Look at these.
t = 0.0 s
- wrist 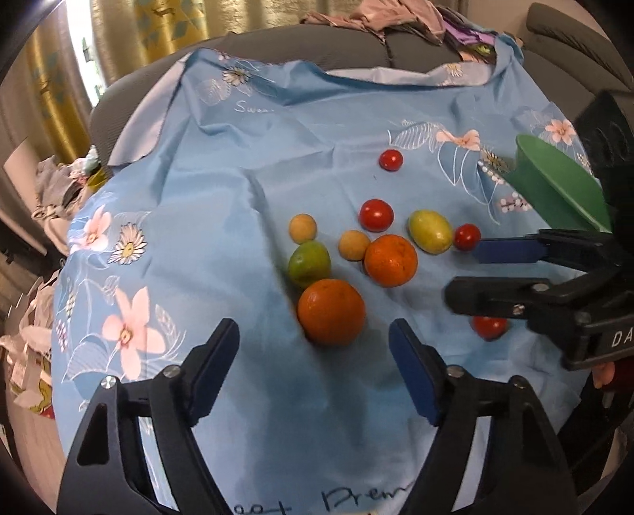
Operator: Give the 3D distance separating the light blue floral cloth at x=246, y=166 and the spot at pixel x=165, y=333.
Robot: I get 19.1cm.
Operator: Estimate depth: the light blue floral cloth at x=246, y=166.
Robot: It's roughly 25.2cm from the lens.
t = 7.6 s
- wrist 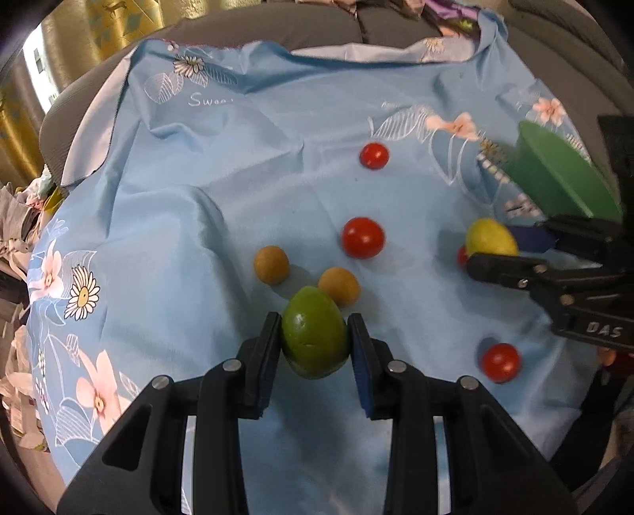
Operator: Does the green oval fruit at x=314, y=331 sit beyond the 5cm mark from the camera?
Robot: Yes.
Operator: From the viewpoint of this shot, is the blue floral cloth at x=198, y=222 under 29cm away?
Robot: Yes.
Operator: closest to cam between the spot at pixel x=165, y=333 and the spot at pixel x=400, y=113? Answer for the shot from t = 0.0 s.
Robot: The spot at pixel x=165, y=333 sits closer.
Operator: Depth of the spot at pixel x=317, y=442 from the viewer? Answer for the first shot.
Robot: 11.7cm from the camera.
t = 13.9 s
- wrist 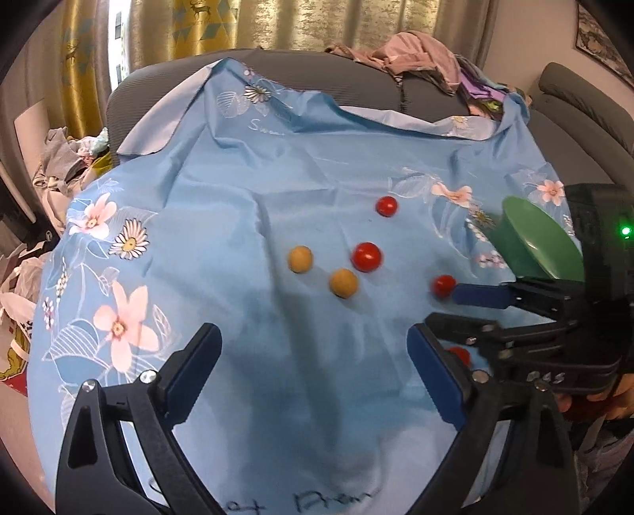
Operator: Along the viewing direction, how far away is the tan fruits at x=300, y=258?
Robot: Maybe 23.3cm.
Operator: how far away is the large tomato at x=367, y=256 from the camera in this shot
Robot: About 24.1cm from the camera.
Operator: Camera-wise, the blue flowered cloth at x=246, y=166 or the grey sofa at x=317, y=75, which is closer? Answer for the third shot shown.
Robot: The blue flowered cloth.
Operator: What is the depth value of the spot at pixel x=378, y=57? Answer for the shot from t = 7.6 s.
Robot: Roughly 39.0cm.
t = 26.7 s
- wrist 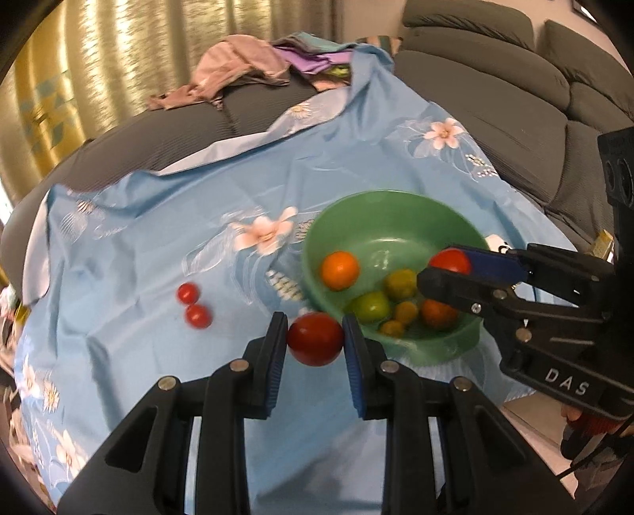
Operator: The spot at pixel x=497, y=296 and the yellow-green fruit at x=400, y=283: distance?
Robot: Estimated: 17.4cm.
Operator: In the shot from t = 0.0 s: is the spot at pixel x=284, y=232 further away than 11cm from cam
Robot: Yes.
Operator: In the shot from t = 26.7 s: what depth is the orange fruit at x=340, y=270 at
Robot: Maybe 26.6cm.
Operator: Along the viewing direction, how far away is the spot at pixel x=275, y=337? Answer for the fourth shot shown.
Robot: 9.5cm, roughly.
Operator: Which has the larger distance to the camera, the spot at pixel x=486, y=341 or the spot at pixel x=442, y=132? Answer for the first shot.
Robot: I'd go with the spot at pixel x=442, y=132.
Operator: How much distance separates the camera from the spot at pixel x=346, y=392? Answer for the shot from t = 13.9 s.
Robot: About 17.0cm from the camera.
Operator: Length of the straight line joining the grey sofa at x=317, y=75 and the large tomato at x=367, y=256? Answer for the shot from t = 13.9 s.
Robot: I get 47.7cm.
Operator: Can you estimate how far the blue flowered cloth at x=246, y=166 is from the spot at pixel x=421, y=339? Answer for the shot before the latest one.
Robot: Straight line: 34.8cm.
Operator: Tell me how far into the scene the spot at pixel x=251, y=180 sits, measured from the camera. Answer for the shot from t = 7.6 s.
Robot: Approximately 20.5cm.
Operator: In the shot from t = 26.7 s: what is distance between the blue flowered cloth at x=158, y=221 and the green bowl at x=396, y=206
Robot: About 43.2cm, straight-line.
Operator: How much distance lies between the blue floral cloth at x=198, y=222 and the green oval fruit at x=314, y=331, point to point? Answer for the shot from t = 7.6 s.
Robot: Around 12.3cm.
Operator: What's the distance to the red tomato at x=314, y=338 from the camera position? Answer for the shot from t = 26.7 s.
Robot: 10.7cm or so.
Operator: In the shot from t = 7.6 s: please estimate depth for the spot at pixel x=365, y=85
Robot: 35.2cm.
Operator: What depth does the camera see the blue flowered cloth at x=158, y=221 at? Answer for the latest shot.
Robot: It's roughly 40.4cm from the lens.
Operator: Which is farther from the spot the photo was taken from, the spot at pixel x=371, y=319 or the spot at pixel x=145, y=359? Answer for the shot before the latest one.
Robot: The spot at pixel x=371, y=319 sits farther back.
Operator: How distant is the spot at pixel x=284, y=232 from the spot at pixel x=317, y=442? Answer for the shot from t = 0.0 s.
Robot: My estimate is 18.0cm.
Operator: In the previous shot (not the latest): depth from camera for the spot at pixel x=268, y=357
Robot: Maybe 16.5cm.
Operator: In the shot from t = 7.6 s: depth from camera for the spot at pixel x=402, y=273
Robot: Roughly 17.5cm.
